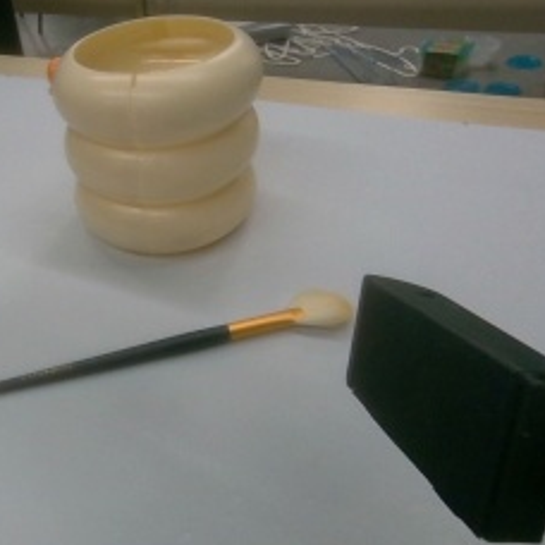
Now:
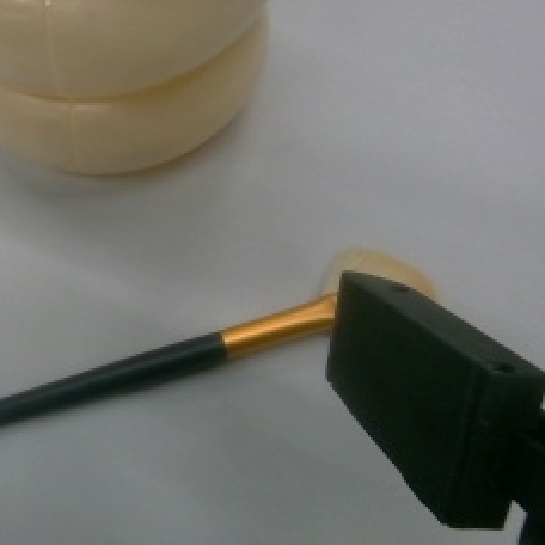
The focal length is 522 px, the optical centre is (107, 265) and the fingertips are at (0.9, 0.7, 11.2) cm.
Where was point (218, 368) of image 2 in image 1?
[224, 345]
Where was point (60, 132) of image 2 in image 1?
[139, 227]
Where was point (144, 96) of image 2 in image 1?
[186, 206]
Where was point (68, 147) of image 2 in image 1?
[143, 235]
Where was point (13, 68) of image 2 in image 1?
[118, 189]
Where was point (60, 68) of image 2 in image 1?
[144, 188]
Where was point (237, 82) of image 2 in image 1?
[240, 204]
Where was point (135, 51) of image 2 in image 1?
[182, 179]
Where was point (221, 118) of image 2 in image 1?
[230, 223]
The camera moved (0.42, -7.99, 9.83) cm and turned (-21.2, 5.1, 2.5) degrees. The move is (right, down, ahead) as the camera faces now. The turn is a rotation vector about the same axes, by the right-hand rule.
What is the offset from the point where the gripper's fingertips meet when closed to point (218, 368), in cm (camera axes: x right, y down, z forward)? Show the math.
In image 1: (224, 345)
Lens distortion: small
With the camera's turn undone = (224, 345) rotated by (21.2, -5.1, -2.5) degrees = (176, 145)
Shift in y = 145 - 368 = -223 px
Pixels from centre = 145 - 265 = -120 px
Depth = (focal length * move down - pixels from centre * move ahead) / shift = (522 * (-7.99) - (-120) * 9.83) / (-223) = (-4170.78 - (-1179.6)) / (-223) = -2991.18 / (-223) = 13.4 cm
Right of the camera = (x - centre x) * depth / focal length = (218 - 107) * 13.4 / 522 = 2.8 cm
Down from the camera = (y - centre y) * depth / focal length = (368 - 265) * 13.4 / 522 = 2.6 cm
From the fingertips = (right, down, depth) - fingertips = (2.8, 2.6, 13.4) - (0.9, 0.7, 11.2) = (1.9, 1.9, 2.2) cm
Between the fingers? no
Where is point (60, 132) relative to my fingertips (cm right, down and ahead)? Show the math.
In image 1: (139, 227)
Lens distortion: small
With the camera's turn undone = (139, 227) rotated by (21.2, -5.1, -2.5) degrees = (86, 17)
Shift in y = 17 - 132 = -115 px
Pixels from centre = 17 - 265 = -248 px
Depth = (focal length * move down - pixels from centre * move ahead) / shift = (522 * (-7.99) - (-248) * 9.83) / (-115) = (-4170.78 - (-2437.84)) / (-115) = -1732.94 / (-115) = 15.1 cm
Right of the camera = (x - centre x) * depth / focal length = (60 - 107) * 15.1 / 522 = -1.4 cm
Down from the camera = (y - centre y) * depth / focal length = (132 - 265) * 15.1 / 522 = -3.8 cm
From the fingertips = (right, down, depth) - fingertips = (-1.4, -3.8, 15.1) - (0.9, 0.7, 11.2) = (-2.3, -4.5, 3.9) cm
Between the fingers? no
